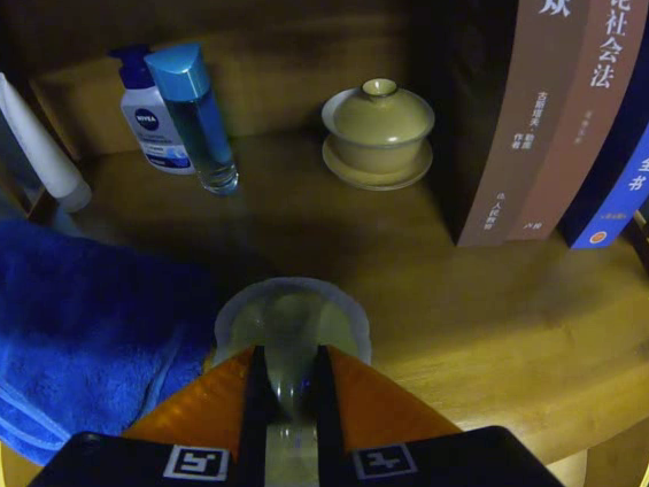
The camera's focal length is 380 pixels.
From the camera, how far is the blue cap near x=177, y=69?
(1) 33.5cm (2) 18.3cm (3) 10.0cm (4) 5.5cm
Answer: 2
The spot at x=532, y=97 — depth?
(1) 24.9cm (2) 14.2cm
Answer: 2
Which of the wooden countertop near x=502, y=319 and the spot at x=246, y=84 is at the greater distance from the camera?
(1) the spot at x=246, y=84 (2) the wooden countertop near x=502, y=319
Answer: 1
